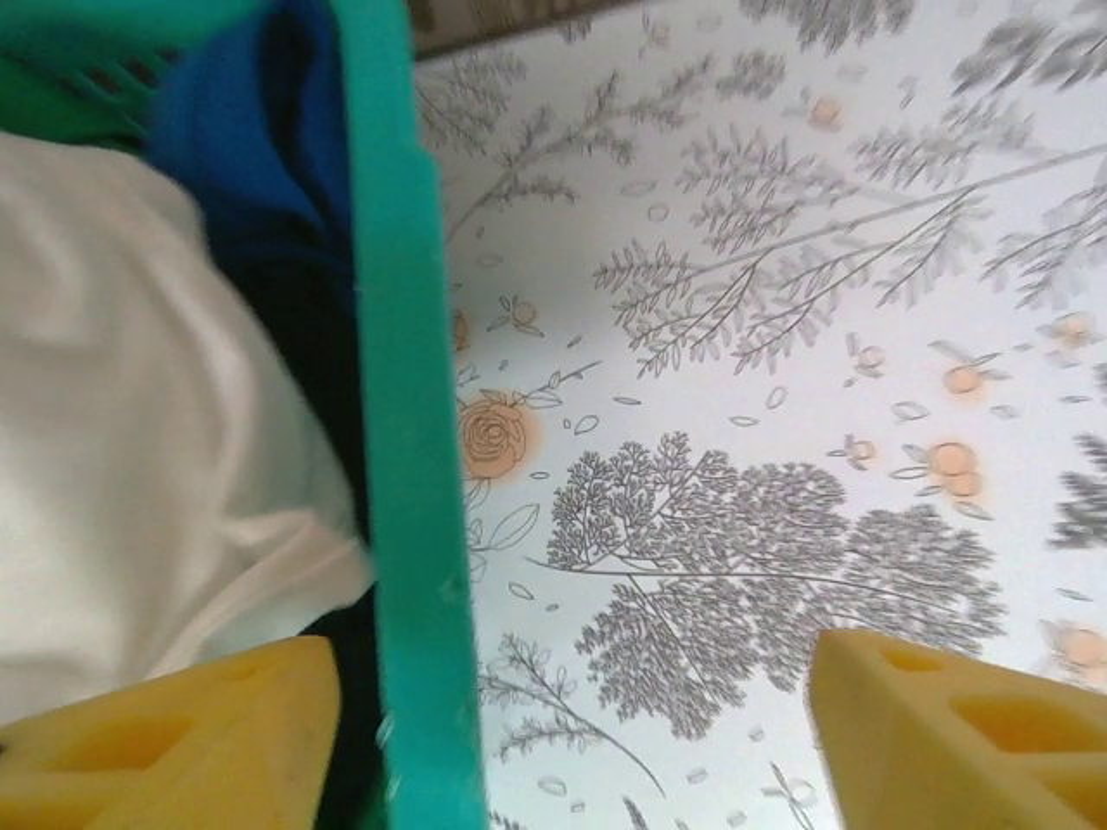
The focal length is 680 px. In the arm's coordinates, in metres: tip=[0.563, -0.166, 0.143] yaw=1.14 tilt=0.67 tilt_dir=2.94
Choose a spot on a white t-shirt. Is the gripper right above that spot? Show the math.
White t-shirt: at (179, 535)
Where the gripper would land: (639, 598)
Error right in the picture ≈ -0.065 m
Error up in the picture ≈ 0.019 m
Picture right, in the arm's axes = (cos(yaw), sin(yaw)) = (cos(1.14), sin(1.14)) = (0.418, 0.909)
Picture up, in the arm's axes = (-sin(yaw), cos(yaw)) = (-0.909, 0.418)
Move = error right × picture right + error up × picture up = -0.065 × (0.418, 0.909) + 0.019 × (-0.909, 0.418) = (-0.044, -0.051) m
New position = tip + move = (0.563, -0.166) + (-0.044, -0.051) = (0.519, -0.217) m
Length of the move = √((-0.044)² + (-0.051)²) = 0.067 m
Lined up (within 0.02 m)? 0.067 ≥ 0.02, so no
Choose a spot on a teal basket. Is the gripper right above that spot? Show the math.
Teal basket: at (82, 61)
Where the gripper would land: (639, 598)
Error right in the picture ≈ -0.123 m
Error up in the picture ≈ 0.135 m
Picture right, in the arm's axes = (cos(yaw), sin(yaw)) = (cos(1.14), sin(1.14)) = (0.418, 0.909)
Picture up, in the arm's axes = (-sin(yaw), cos(yaw)) = (-0.909, 0.418)
Move = error right × picture right + error up × picture up = -0.123 × (0.418, 0.909) + 0.135 × (-0.909, 0.418) = (-0.174, -0.055) m
New position = tip + move = (0.563, -0.166) + (-0.174, -0.055) = (0.389, -0.221) m
Length of the move = √((-0.174)² + (-0.055)²) = 0.182 m
Lined up (within 0.02 m)? 0.182 ≥ 0.02, so no
